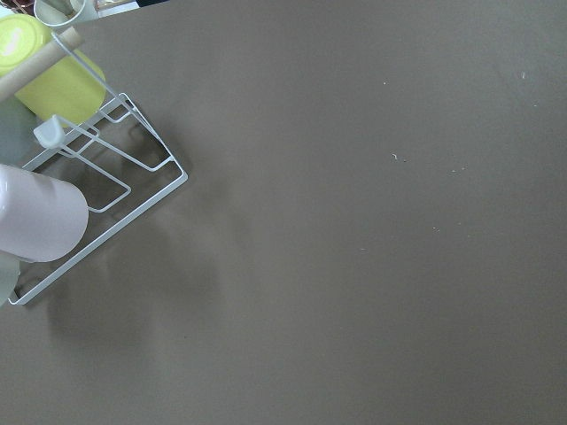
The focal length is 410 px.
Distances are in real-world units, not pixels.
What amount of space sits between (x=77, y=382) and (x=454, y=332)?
37.6 cm

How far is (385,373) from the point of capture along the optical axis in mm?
388

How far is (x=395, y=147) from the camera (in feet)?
1.438

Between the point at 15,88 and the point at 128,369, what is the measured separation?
27.7 centimetres

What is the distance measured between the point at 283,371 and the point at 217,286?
0.350 feet

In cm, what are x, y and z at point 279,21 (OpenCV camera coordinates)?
(-0.5, -23.0, 49.1)

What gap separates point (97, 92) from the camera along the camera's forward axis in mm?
389

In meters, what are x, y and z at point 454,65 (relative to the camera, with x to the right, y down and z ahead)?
(0.188, -0.164, 0.452)

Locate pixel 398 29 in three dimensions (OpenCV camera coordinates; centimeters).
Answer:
(13.1, -21.2, 47.1)

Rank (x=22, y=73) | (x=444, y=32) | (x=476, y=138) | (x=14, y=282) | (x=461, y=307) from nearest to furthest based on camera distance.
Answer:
(x=22, y=73), (x=14, y=282), (x=461, y=307), (x=476, y=138), (x=444, y=32)

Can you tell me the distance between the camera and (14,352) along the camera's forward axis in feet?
1.415

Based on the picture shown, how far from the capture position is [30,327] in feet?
1.431

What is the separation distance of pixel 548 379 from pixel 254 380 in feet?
0.886

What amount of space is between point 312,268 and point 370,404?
137 mm

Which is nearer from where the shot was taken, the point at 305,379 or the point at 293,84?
the point at 305,379

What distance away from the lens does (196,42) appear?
49.7 cm

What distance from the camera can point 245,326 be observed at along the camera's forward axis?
41.2 centimetres

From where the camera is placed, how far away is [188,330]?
1.369 feet

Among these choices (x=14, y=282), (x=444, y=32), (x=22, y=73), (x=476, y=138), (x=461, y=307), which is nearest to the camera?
(x=22, y=73)

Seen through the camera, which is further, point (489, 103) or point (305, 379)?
point (489, 103)

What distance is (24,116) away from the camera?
0.384m

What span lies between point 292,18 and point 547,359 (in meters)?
0.448
